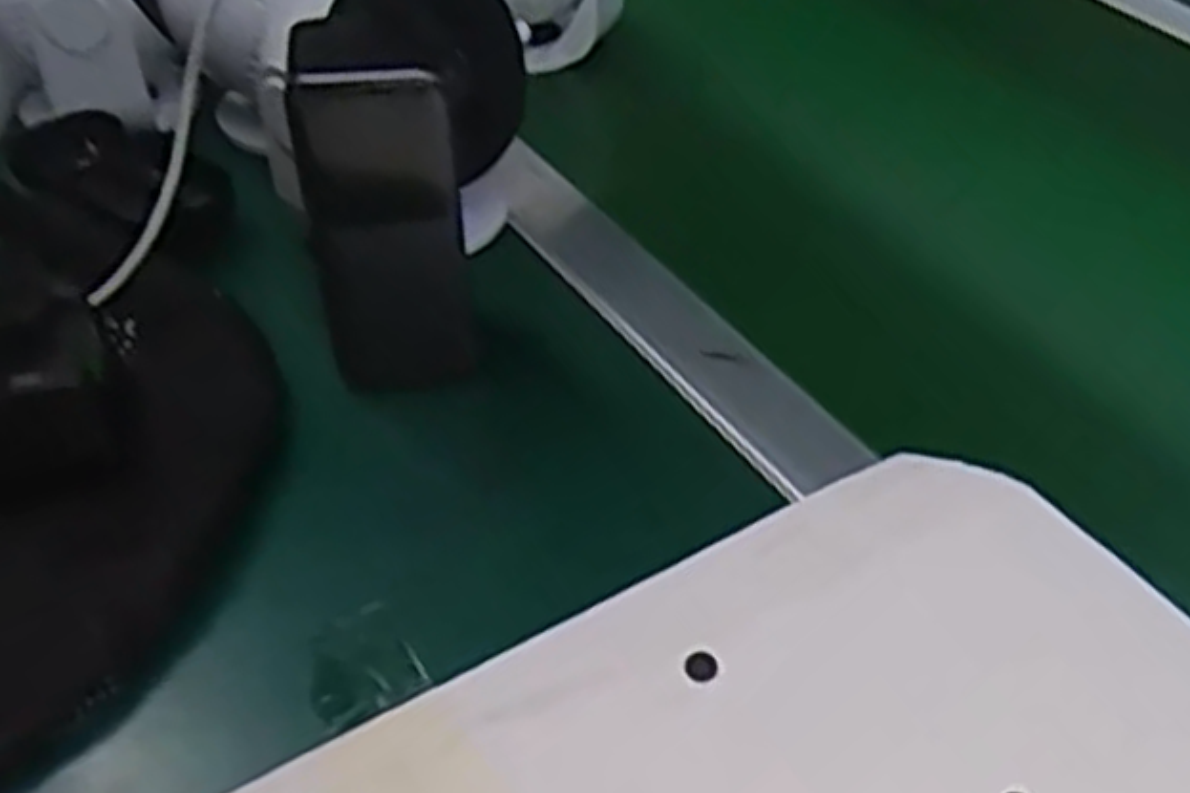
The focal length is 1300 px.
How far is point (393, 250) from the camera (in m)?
0.457
